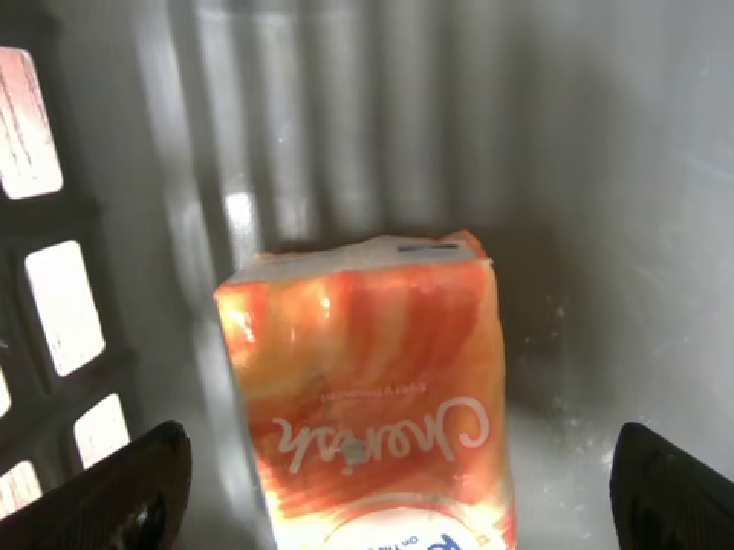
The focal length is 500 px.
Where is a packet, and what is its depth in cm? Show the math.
Pixel: (363, 326)
Edges: (245, 407), (501, 389)
Size in the image = √((501 − 245)² + (407 − 389)²) = 257 px
Real size ≈ 4.7 cm
Depth = focal length × real size / size in the image = 500 × 4.7 / 257 = 9.1 cm
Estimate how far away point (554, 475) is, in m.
0.13
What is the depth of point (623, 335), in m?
0.12
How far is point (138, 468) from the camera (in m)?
0.08
